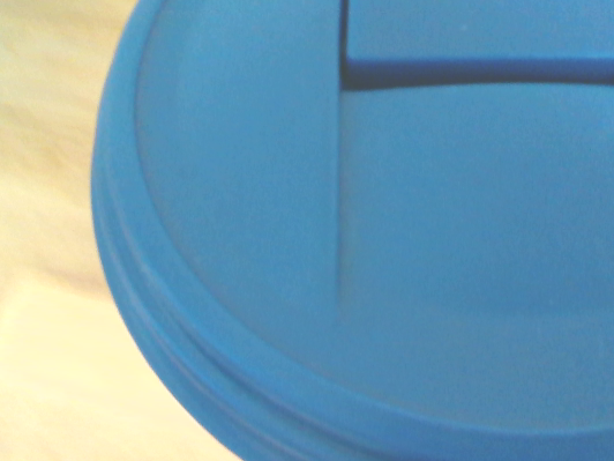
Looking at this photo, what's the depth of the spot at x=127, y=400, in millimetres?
about 362 mm

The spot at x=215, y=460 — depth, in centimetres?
about 35.5 cm

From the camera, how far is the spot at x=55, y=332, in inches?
about 14.6 in

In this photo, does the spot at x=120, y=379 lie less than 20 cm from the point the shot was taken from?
no

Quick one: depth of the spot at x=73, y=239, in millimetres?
about 392 mm

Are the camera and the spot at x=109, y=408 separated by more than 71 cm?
no

